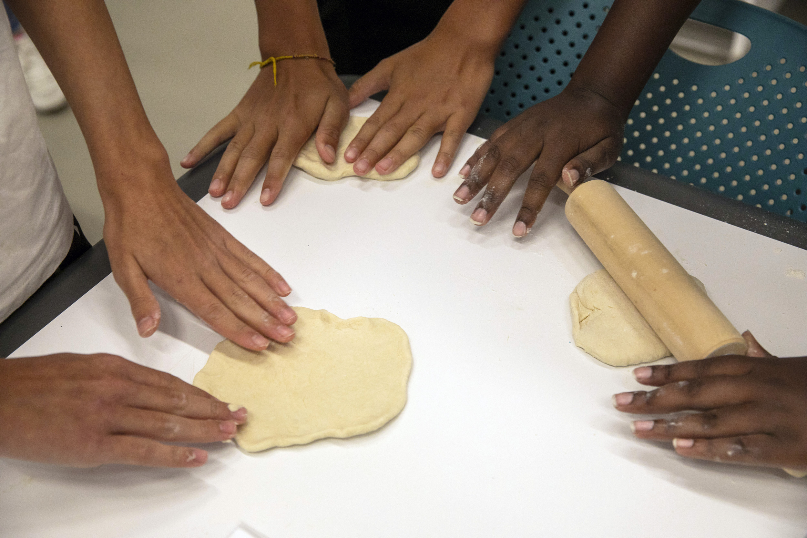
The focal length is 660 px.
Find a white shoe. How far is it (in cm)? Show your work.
Location: (39, 76)
Edges: (19, 35), (54, 111)
Span in pixels = √((54 - 19)² + (111 - 35)²) = 84 px
Physical span ≈ 16.6 cm
Depth = focal length × physical span / span in pixels = 660 × 16.6 / 84 = 130.4 cm
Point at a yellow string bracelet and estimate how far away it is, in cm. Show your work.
Location: (286, 57)
Edges: (247, 68), (336, 62)
Span in pixels = √((336 - 247)² + (68 - 62)²) = 89 px
Physical span ≈ 9.9 cm
Depth = focal length × physical span / span in pixels = 660 × 9.9 / 89 = 73.4 cm
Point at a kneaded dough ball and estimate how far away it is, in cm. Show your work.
Location: (343, 165)
Edges: (298, 155), (419, 163)
Span in pixels = √((419 - 298)² + (163 - 155)²) = 121 px
Physical span ≈ 12.7 cm
Depth = focal length × physical span / span in pixels = 660 × 12.7 / 121 = 69.3 cm
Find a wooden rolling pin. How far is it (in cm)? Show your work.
Location: (650, 274)
Edges: (562, 184), (720, 353)
Span in pixels = √((720 - 562)² + (353 - 184)²) = 231 px
Physical span ≈ 19.0 cm
Depth = focal length × physical span / span in pixels = 660 × 19.0 / 231 = 54.3 cm
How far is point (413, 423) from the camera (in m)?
0.514
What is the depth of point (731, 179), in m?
0.757
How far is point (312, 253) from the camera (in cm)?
62.2
